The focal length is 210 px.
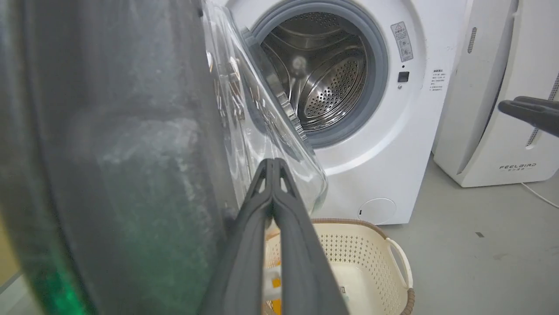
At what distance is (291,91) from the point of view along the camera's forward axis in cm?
84.7

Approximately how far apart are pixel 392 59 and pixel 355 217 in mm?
447

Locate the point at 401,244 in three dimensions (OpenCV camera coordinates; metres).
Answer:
(0.377, 0.279, 0.628)

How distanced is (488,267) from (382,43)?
2.120ft

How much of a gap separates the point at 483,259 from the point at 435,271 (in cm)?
15.3

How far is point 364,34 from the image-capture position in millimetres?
426

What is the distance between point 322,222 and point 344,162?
0.168 metres

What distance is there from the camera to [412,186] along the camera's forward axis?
58.5 cm

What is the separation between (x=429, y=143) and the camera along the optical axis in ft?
1.700

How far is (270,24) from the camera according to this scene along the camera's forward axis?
42.9cm

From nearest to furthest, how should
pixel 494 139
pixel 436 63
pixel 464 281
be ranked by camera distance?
pixel 436 63 → pixel 464 281 → pixel 494 139

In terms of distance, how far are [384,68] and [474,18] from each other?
529mm

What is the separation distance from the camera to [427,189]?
0.823 metres

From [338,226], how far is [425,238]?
1.048 ft

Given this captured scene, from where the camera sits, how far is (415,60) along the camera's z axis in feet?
1.464

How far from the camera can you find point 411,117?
1.607ft

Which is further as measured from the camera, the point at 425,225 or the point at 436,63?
the point at 425,225

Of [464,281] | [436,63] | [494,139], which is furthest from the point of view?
[494,139]

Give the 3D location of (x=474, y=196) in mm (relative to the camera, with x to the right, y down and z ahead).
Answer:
(737, 167, 760)

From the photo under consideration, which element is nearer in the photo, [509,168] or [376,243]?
[376,243]

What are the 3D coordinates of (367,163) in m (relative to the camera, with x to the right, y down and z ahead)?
(0.238, 0.032, 0.556)

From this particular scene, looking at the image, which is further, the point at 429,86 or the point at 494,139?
the point at 494,139

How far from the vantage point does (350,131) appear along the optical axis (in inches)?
20.99
